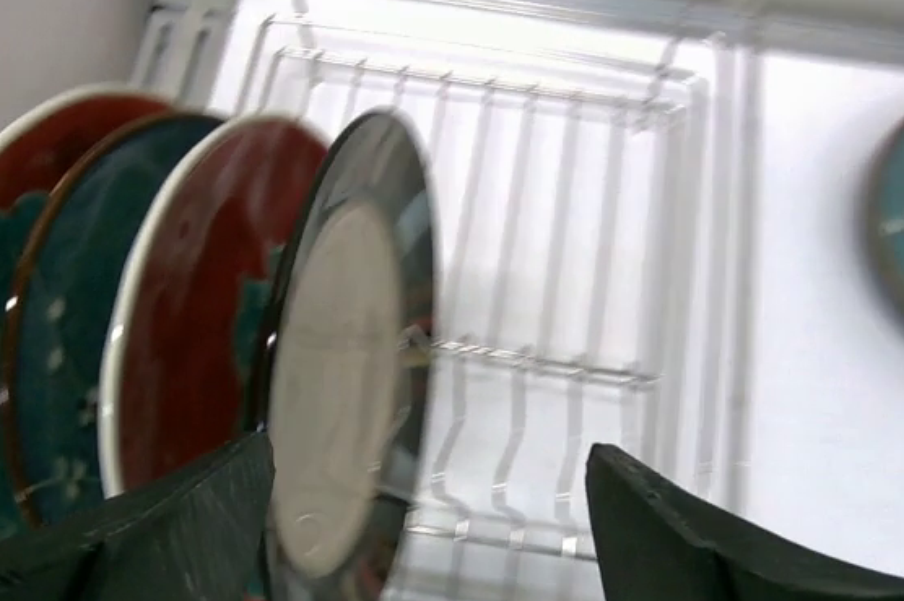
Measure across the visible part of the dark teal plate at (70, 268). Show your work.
Physical size ≈ 13.4 cm
Edge pixels: (21, 506), (143, 120)
Size in pixels = √((143 - 21)² + (506 - 120)²) = 405 px
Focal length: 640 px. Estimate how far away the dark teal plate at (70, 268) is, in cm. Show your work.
Depth = focal length · physical size / size in pixels = 640 · 13.4 / 405 = 21.2 cm
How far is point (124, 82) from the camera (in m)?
0.474
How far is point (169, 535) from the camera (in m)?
0.099
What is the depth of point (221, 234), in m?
0.228
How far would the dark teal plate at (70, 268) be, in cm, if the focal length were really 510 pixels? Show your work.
Depth = focal length · physical size / size in pixels = 510 · 13.4 / 405 = 16.9 cm
